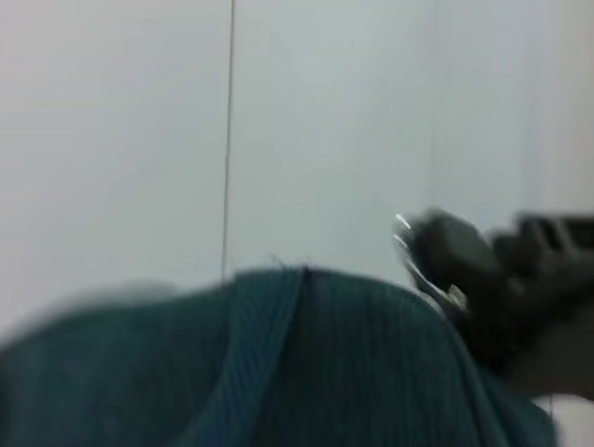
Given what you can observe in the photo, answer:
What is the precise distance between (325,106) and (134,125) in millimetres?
228

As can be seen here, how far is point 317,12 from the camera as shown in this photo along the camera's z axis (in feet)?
2.562

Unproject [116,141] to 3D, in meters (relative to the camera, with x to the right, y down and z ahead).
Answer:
(-0.115, -0.053, 0.594)

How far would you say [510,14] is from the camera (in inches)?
44.29

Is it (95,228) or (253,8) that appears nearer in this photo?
(95,228)

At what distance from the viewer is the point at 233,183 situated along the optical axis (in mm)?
691

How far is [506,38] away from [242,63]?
51.3cm

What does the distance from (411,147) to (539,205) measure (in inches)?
14.08

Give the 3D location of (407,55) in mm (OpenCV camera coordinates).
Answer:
(108, -164, 908)

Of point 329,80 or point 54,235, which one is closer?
point 54,235

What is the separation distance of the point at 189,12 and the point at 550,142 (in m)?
0.721

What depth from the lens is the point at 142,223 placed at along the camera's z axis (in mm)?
613

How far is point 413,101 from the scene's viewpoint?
920 millimetres

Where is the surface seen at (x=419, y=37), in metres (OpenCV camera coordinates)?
(0.123, -0.186, 0.930)

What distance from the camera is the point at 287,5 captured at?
74.6 cm

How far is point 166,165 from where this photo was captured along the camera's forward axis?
0.631 meters

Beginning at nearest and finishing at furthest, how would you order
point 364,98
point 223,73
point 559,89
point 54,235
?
point 54,235 → point 223,73 → point 364,98 → point 559,89

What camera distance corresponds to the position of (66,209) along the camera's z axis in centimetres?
56.2

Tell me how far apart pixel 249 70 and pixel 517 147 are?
21.05 inches

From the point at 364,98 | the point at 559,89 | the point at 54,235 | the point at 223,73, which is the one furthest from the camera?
the point at 559,89

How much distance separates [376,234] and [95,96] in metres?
0.356

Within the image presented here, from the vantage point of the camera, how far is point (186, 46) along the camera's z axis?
2.128 feet

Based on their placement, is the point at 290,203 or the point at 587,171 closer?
the point at 290,203
